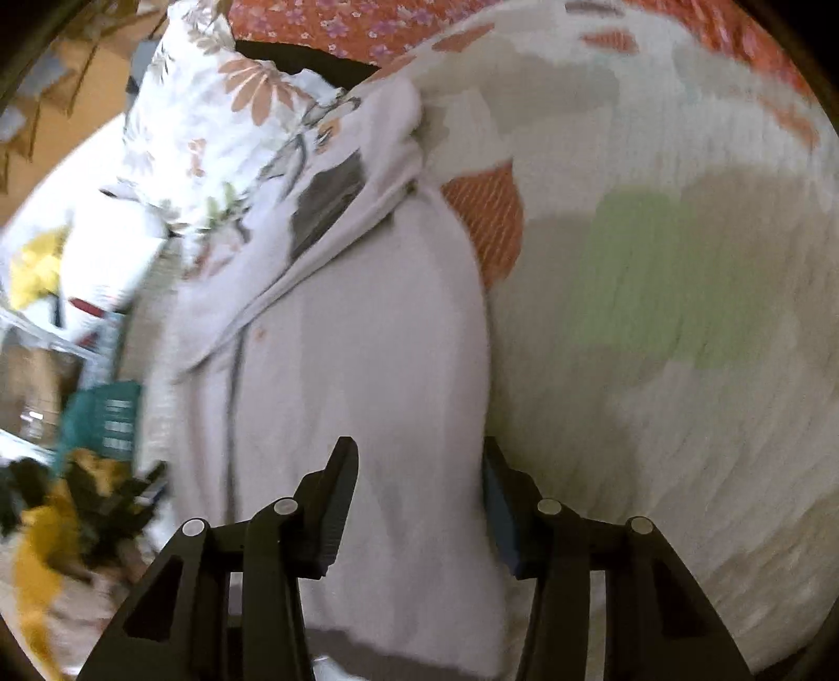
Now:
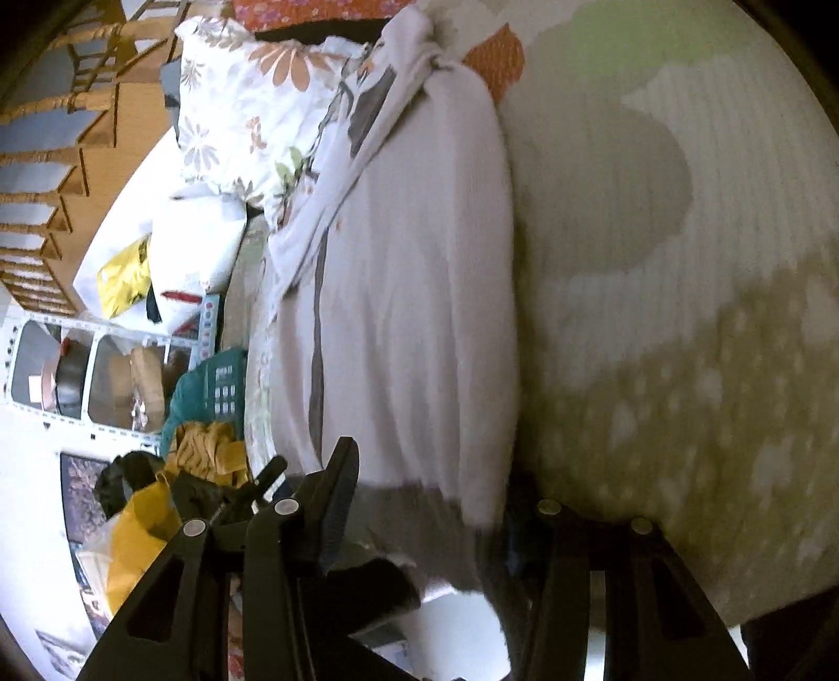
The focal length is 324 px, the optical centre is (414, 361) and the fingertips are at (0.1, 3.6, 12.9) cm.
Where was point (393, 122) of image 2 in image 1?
[346, 244]
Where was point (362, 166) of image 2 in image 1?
[300, 278]
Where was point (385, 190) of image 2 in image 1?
[324, 325]
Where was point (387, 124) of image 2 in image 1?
[338, 245]
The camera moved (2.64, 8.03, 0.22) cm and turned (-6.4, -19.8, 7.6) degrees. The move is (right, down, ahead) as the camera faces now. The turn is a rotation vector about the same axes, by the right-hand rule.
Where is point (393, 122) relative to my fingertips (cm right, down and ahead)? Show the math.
Same point in image 1: (346, 244)
Lens distortion: too large to triangulate
Depth: about 18.2 cm
Right of the camera: about -1.5 cm
Down from the camera: about -16.9 cm
Offset = (right, down, depth) - fingertips = (-1.5, -16.9, 18.2) - (0.1, 3.6, 12.9) = (-1.6, -20.5, 5.3) cm
Between the fingers? no
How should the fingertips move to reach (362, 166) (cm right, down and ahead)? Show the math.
Same point in image 1: (300, 278)
Lens distortion: too large to triangulate
Depth: about 22.3 cm
Right of the camera: about -4.2 cm
Down from the camera: about -15.7 cm
Offset = (right, down, depth) - fingertips = (-4.2, -15.7, 22.3) - (0.1, 3.6, 12.9) = (-4.3, -19.3, 9.4) cm
Between the fingers? no
